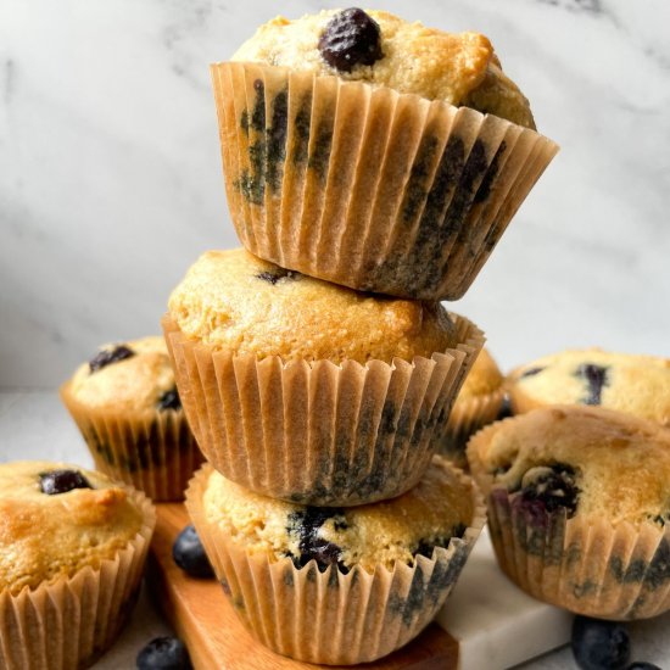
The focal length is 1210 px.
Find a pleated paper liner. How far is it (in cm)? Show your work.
Position in the image: (369, 179)
Edges: (221, 143), (513, 213)
Size in the image = √((513 - 221)² + (213 - 143)²) = 300 px
Real size ≈ 6.0 cm
Distance from the camera = focal length · real size / size in the image = 1210 · 6.0 / 300 = 24.2 cm
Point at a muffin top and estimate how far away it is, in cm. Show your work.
Position in the image: (391, 57)
Edges: (257, 31), (528, 101)
Size in the image = √((528 - 257)² + (101 - 31)²) = 280 px
Real size ≈ 5.5 cm
Distance from the camera = focal length · real size / size in the image = 1210 · 5.5 / 280 = 23.8 cm
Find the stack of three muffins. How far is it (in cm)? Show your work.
Position in the image: (344, 351)
Edges: (310, 658), (373, 15)
Size in the image = √((373 - 310)² + (658 - 15)²) = 646 px
Real size ≈ 13.5 cm
Distance from the camera = focal length · real size / size in the image = 1210 · 13.5 / 646 = 25.3 cm
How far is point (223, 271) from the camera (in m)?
0.265
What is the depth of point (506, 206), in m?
0.253
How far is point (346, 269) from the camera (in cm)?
25.0
